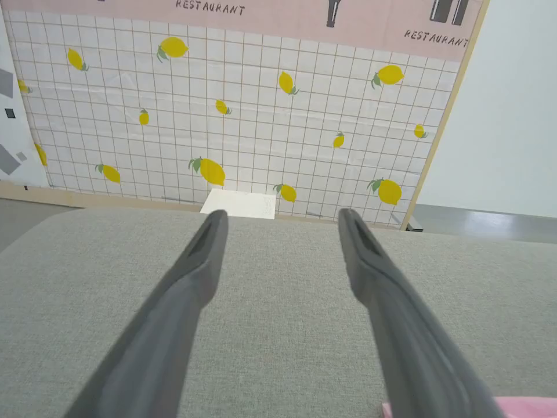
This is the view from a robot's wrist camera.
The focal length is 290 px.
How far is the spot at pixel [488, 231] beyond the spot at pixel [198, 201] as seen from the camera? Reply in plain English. How much farther the spot at pixel [488, 231] is than the spot at pixel [198, 201] from the camera: 0.264 m.
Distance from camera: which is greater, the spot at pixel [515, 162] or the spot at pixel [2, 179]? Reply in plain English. For the spot at pixel [515, 162] versus the spot at pixel [2, 179], the deeper object is the spot at pixel [515, 162].
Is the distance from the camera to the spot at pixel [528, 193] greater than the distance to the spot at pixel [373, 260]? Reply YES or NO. YES.
